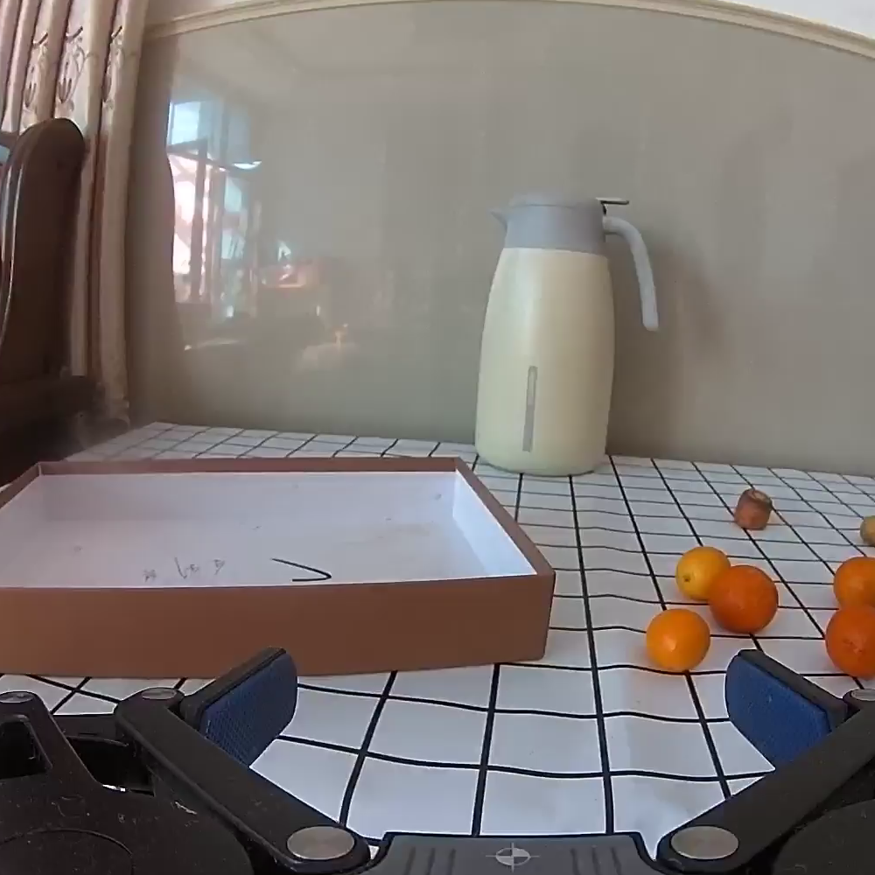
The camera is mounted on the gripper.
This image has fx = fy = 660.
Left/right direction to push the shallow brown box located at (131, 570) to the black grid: right.
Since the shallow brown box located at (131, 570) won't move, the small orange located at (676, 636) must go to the left in the image to meet it.
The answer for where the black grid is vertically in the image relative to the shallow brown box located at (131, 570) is down.
